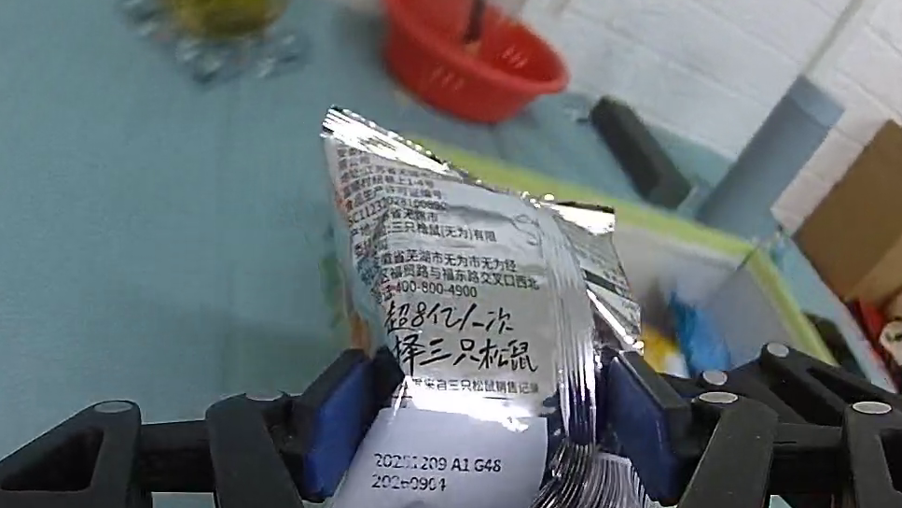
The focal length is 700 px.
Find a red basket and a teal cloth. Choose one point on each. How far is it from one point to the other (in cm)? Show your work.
Red basket: at (491, 81), depth: about 56.0 cm
Teal cloth: at (144, 250), depth: about 32.3 cm
Gap in the image plane: about 21.4 cm
Depth gap = 56.0 - 32.3 = 23.7 cm
Distance = sqrt(gap in the image plane^2 + depth gap^2) = sqrt(21.4^2 + 23.7^2) = 31.9 cm
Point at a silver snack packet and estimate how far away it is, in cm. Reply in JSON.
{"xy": [491, 292], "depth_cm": 13.5}
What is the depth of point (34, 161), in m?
0.322
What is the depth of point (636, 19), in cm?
76.1
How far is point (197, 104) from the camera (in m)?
0.438
